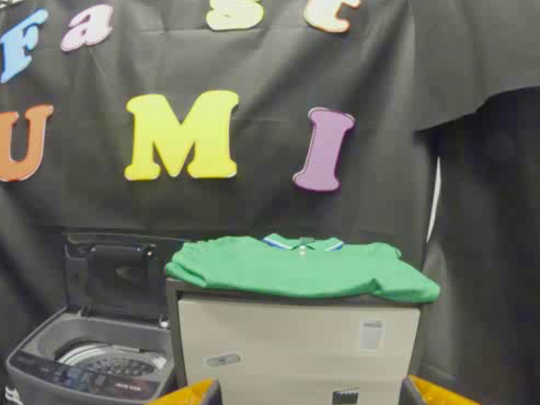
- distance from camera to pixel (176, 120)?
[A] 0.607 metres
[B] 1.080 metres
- B
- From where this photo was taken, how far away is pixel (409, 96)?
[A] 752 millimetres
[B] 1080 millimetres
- B
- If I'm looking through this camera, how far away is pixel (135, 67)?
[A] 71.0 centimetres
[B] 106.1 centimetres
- B
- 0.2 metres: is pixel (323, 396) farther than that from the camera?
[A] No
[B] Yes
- B
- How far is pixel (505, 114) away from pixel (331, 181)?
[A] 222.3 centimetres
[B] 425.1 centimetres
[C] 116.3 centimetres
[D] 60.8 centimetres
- D
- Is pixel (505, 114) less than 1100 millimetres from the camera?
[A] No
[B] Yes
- B
